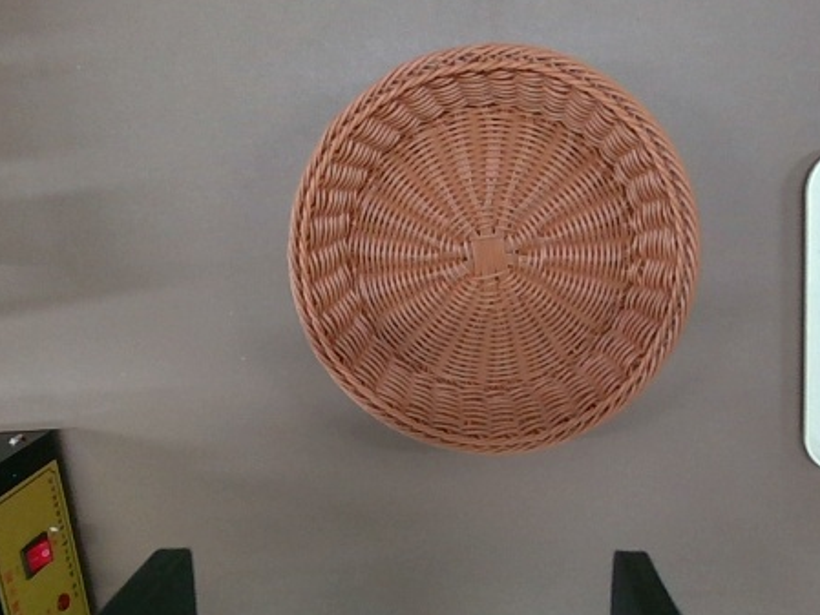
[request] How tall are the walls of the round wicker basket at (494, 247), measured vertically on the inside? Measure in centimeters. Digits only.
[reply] 4.6
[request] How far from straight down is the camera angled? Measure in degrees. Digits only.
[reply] 12
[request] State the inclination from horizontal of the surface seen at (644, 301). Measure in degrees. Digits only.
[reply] 55
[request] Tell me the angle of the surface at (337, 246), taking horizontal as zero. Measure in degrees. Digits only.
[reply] 51
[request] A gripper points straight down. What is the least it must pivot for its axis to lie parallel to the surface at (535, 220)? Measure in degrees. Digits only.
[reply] 89
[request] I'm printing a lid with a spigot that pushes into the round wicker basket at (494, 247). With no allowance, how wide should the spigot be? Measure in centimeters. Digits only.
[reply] 27.5
